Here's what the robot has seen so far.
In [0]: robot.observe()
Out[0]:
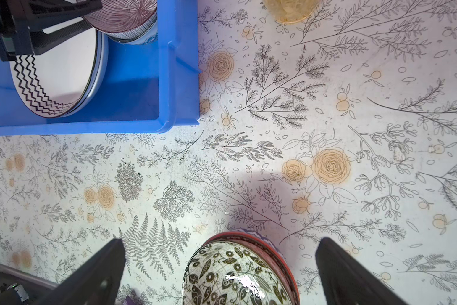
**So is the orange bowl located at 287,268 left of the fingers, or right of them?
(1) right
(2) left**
1

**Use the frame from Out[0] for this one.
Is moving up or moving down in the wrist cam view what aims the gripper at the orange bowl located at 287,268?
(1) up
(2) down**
2

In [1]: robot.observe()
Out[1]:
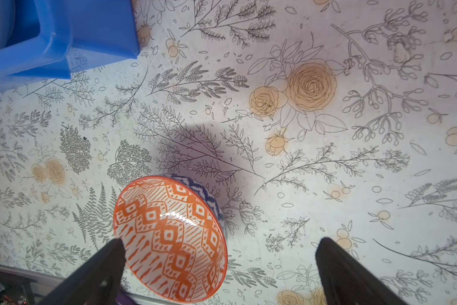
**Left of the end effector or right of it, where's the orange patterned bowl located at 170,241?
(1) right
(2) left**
2

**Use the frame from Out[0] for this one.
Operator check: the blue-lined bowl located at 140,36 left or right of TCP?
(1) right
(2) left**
2

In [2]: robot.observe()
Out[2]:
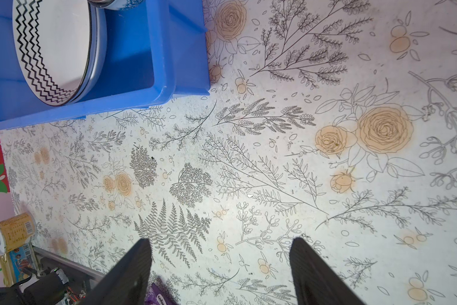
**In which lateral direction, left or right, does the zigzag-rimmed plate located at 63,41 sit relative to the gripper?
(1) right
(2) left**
2

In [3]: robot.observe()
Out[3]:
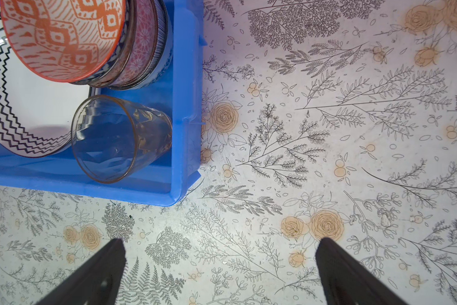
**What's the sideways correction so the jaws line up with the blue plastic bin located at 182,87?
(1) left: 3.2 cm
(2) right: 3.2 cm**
1

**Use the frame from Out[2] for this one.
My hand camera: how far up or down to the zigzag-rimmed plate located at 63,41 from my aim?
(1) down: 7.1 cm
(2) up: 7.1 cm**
2

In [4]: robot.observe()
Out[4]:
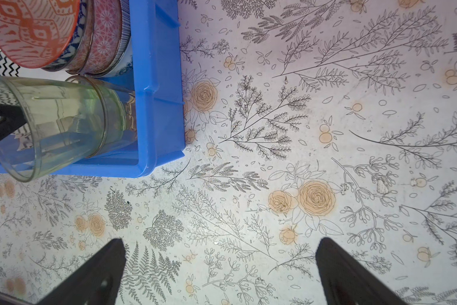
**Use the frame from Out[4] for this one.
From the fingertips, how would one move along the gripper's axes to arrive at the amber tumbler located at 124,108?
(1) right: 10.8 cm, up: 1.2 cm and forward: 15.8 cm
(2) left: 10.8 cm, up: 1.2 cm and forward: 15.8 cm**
2

